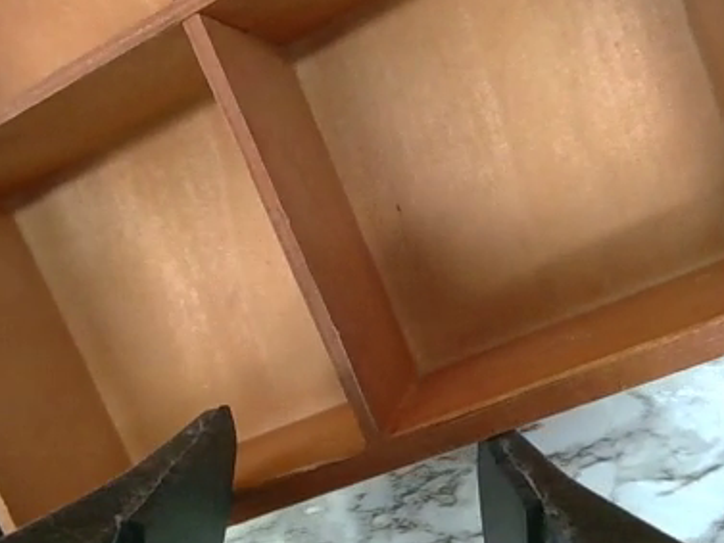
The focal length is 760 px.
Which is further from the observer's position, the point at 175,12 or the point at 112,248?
the point at 112,248

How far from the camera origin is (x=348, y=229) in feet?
0.545

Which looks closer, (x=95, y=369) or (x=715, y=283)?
(x=715, y=283)

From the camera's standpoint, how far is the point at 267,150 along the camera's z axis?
0.461ft

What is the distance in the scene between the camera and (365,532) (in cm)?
18.9

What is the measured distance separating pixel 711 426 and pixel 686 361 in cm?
5.7

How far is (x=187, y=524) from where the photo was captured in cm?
11.4

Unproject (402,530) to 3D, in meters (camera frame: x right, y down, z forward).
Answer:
(0.010, 0.066, 0.187)

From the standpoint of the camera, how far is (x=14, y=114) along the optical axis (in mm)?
146

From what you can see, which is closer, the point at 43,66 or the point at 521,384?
the point at 521,384

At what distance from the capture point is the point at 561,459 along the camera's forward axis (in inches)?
6.89

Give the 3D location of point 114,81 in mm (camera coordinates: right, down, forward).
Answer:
(-48, -36, 150)

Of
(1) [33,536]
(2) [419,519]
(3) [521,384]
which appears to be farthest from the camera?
(2) [419,519]

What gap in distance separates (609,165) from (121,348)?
0.126 m

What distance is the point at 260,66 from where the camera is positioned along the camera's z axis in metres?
0.154

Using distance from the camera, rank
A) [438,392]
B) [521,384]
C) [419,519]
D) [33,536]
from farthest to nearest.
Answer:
[419,519] > [438,392] > [521,384] > [33,536]

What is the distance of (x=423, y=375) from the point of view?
17.3 cm

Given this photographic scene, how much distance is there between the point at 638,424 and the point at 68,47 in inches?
6.37

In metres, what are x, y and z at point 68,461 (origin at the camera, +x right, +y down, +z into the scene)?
(-0.069, 0.045, 0.175)

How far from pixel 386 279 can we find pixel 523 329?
1.30 inches

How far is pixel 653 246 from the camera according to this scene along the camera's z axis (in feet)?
0.526

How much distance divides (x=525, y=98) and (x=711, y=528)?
0.108m

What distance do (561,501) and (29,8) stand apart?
6.59 inches
